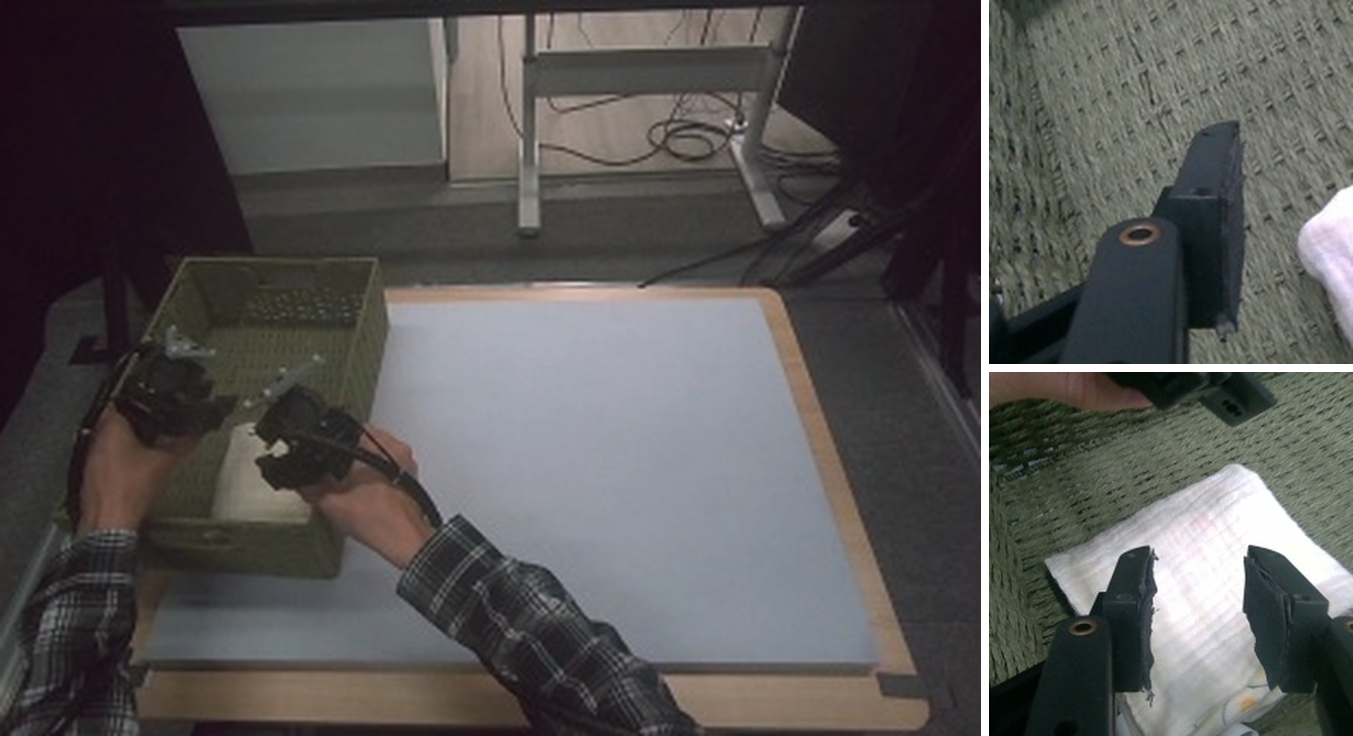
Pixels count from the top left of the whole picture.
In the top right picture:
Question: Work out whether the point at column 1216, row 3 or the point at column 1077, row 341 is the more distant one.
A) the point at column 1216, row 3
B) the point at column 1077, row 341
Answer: A) the point at column 1216, row 3

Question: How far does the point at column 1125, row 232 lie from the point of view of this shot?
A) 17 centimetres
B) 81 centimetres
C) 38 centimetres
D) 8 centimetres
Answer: D) 8 centimetres

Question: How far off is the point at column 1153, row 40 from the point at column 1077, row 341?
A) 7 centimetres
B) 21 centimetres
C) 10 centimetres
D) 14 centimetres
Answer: B) 21 centimetres

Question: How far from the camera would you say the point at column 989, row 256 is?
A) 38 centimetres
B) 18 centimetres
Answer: B) 18 centimetres

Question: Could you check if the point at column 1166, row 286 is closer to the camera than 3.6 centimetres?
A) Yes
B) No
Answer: B) No

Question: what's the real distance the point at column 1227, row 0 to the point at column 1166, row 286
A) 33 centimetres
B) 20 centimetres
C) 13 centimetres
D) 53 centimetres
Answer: B) 20 centimetres

